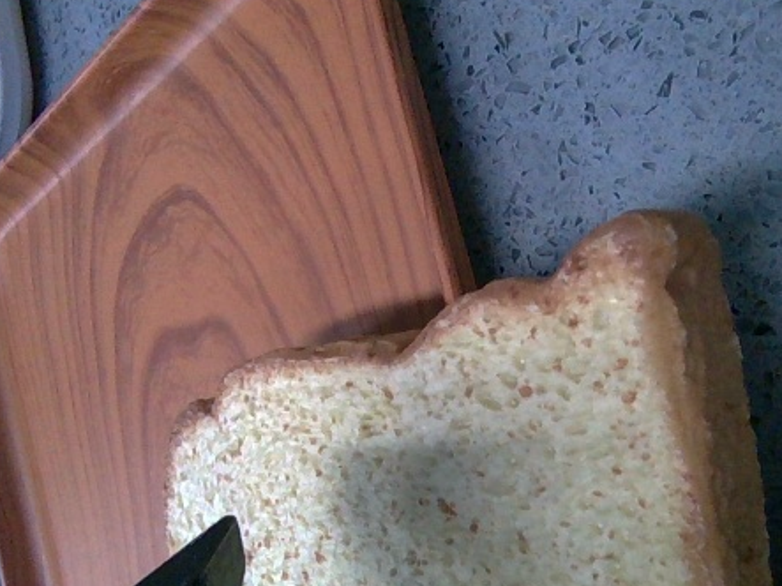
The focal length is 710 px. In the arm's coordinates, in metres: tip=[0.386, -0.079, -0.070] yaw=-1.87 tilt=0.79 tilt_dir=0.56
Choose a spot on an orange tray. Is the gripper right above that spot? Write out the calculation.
Orange tray: pixel (177, 265)
Where the gripper would land: (515, 534)
Error right in the picture ≈ -0.117 m
Error up in the picture ≈ 0.047 m
Picture right, in the arm's axes = (cos(yaw), sin(yaw)) = (cos(-1.87), sin(-1.87)) = (-0.295, -0.956)
Picture up, in the arm's axes = (-sin(yaw), cos(yaw)) = (0.956, -0.295)
Move = error right * picture right + error up * picture up = -0.117 * (-0.295, -0.956) + 0.047 * (0.956, -0.295) = (0.079, 0.098) m
New position = tip + move = (0.386, -0.079) + (0.079, 0.098) = (0.465, 0.019) m
Length of the move = sqrt(0.079^2 + 0.098^2) = 0.126 m
Lined up (within 0.02 m)? 0.126 >= 0.02, so no
